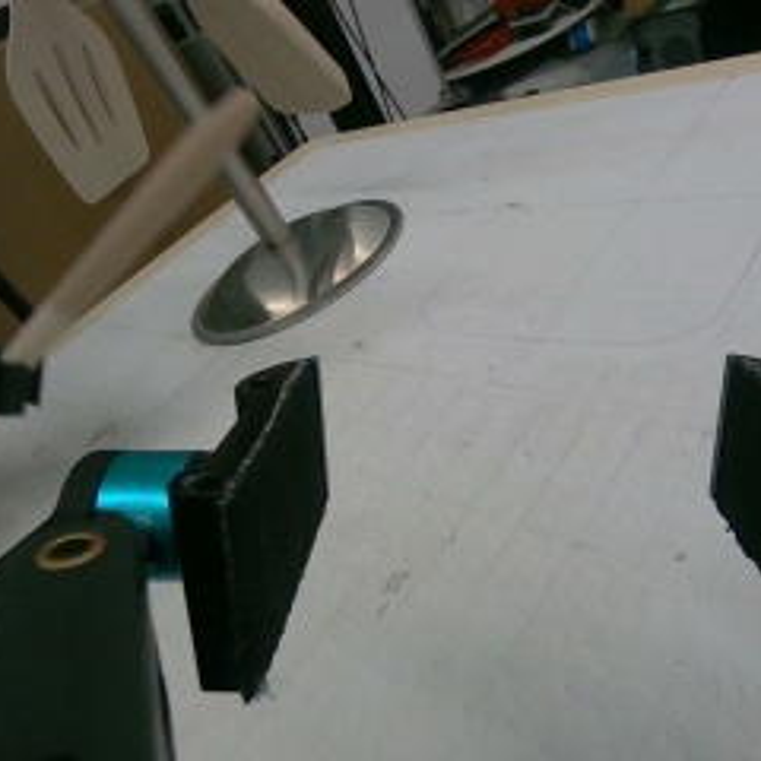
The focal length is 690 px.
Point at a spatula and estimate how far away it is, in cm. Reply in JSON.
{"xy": [65, 71], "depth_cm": 36.9}
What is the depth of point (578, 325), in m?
0.268
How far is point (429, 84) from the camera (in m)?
2.583
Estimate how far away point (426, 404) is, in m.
0.270
